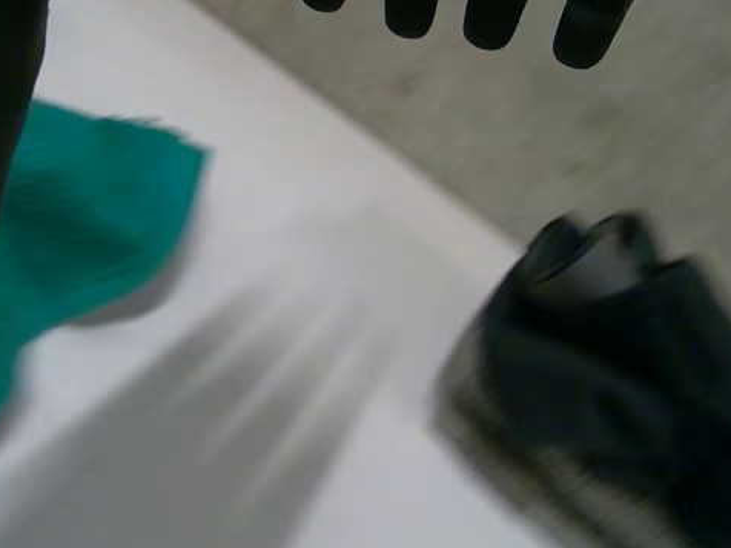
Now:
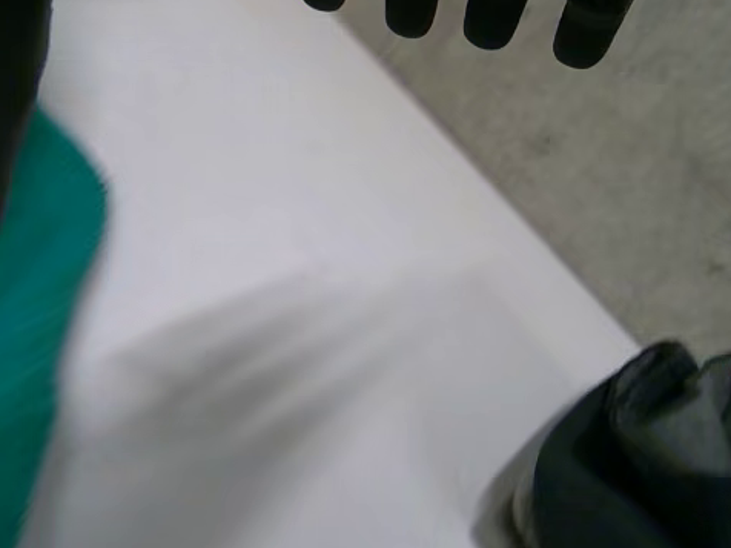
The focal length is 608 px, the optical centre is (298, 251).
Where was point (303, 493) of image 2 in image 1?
[267, 415]
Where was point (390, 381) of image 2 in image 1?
[322, 305]
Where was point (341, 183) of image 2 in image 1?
[228, 138]
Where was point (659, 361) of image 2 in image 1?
[556, 232]
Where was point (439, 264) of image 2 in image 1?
[338, 202]
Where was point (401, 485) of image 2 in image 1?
[357, 394]
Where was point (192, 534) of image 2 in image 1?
[167, 472]
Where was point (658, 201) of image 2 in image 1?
[515, 117]
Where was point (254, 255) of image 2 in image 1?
hidden
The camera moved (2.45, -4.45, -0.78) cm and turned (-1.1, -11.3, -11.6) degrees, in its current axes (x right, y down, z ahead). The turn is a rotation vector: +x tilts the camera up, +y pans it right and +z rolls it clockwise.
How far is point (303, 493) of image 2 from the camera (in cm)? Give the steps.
Same point in image 1: (267, 415)
Lens distortion: small
With the camera's turn undone = (267, 415) rotated by (1.1, 11.3, 11.6) degrees = (355, 406)
Shift in y = 406 - 493 = -87 px
Pixels from centre = 406 - 251 = 155 px
Depth = (focal length · move down - pixels from centre · move ahead) / shift = (608 · (-4.45) - 155 · (-0.78)) / (-87) = (-2705.6 - (-120.9)) / (-87) = -2584.7 / (-87) = 29.7 cm
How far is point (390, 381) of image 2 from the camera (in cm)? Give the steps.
Same point in image 1: (322, 305)
Lens distortion: small
With the camera's turn undone = (322, 305) rotated by (1.1, 11.3, 11.6) degrees = (433, 311)
Shift in y = 311 - 381 = -70 px
Pixels from centre = 311 - 251 = 60 px
Depth = (focal length · move down - pixels from centre · move ahead) / shift = (608 · (-4.45) - 60 · (-0.78)) / (-70) = (-2705.6 - (-46.8)) / (-70) = -2658.8 / (-70) = 38.0 cm
